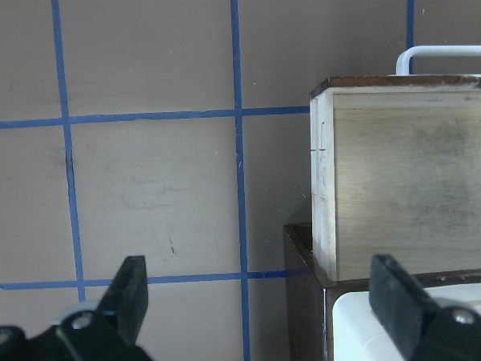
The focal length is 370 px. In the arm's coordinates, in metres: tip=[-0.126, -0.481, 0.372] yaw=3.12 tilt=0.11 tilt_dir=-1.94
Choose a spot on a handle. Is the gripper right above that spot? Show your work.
Handle: pixel (451, 50)
Going straight down, the gripper lands at: (236, 167)
Gap right in the image ≈ 0.212 m
Gap up in the image ≈ 0.130 m
Image right, in the arm's axes = (cos(yaw), sin(yaw)) = (cos(3.12), sin(3.12)) = (-1.000, 0.022)
Image up, in the arm's axes = (-sin(yaw), cos(yaw)) = (-0.022, -1.000)
Move = gap right × image right + gap up × image up = 0.212 × (-1.000, 0.022) + 0.130 × (-0.022, -1.000) = (-0.215, -0.125) m
New position = tip + move = (-0.126, -0.481) + (-0.215, -0.125) = (-0.341, -0.606) m
Distance to move = √((-0.215)² + (-0.125)²) = 0.249 m
Lined up (within 0.02 m)? 0.249 ≥ 0.02, so no
